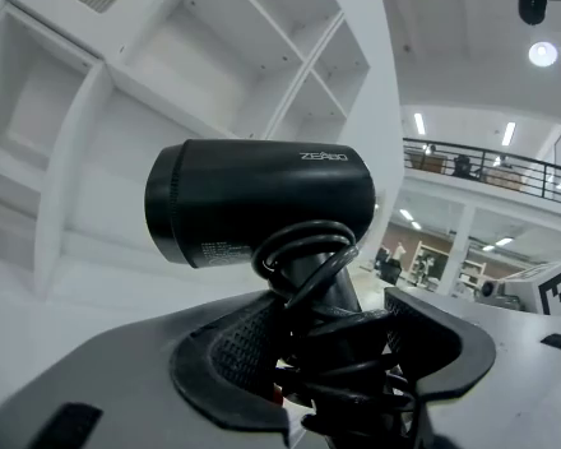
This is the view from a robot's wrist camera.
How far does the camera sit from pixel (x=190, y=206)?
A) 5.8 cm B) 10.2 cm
B
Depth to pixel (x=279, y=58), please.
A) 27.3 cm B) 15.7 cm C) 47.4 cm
C
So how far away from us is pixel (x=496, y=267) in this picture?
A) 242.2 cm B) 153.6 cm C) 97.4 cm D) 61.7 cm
A
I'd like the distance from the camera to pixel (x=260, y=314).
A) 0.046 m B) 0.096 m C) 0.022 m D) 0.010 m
B
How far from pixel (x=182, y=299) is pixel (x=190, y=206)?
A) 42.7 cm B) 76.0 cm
B
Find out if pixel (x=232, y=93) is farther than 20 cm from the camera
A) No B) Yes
B
